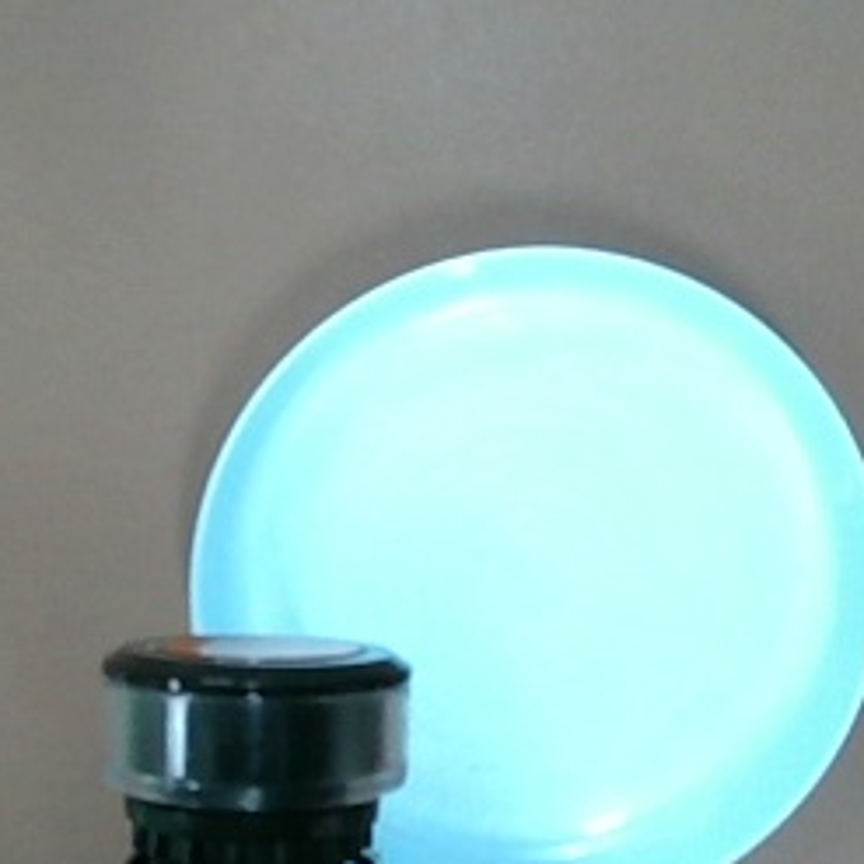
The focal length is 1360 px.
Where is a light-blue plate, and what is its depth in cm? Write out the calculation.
Pixel: (547, 473)
Edges: (358, 301), (753, 840)
Apparent span = √((753 − 358)² + (840 − 301)²) = 668 px
Physical span ≈ 18.5 cm
Distance = focal length × physical span / apparent span = 1360 × 18.5 / 668 = 37.7 cm
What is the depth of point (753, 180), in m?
0.36
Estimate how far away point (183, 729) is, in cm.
14.5
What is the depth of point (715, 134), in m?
0.36
